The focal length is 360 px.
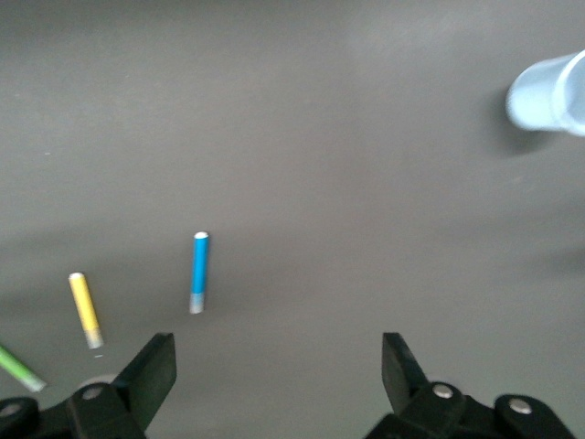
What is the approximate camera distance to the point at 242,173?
0.498 metres

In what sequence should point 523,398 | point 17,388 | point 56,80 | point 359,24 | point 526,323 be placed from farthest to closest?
point 17,388
point 526,323
point 56,80
point 359,24
point 523,398

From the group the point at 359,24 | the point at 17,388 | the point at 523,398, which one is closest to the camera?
the point at 523,398

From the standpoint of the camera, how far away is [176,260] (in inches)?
21.29

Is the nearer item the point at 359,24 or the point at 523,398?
the point at 523,398

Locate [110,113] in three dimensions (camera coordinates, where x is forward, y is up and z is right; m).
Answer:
(0.481, 0.147, -0.253)

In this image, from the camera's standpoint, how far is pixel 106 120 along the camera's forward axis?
19.03 inches

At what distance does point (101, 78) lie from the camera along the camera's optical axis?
0.468 metres

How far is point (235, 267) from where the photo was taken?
54.1cm

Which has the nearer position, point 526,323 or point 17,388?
point 526,323

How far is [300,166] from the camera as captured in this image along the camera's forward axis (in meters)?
0.493

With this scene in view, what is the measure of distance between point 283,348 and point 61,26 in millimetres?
555

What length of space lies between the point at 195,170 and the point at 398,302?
1.192ft

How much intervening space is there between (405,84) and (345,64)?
0.272 feet

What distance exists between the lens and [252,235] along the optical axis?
525 mm

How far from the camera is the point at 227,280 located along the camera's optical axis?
547 millimetres

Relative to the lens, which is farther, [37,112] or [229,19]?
[37,112]

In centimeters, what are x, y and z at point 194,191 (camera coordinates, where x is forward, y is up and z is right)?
(50.8, 4.2, -14.5)

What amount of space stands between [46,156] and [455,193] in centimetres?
58.5

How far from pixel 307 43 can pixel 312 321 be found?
0.403m

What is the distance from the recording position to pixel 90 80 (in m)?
0.469

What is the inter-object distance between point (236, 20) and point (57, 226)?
1.304 ft

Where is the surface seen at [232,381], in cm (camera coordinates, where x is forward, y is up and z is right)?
(60.3, -27.6, -10.7)
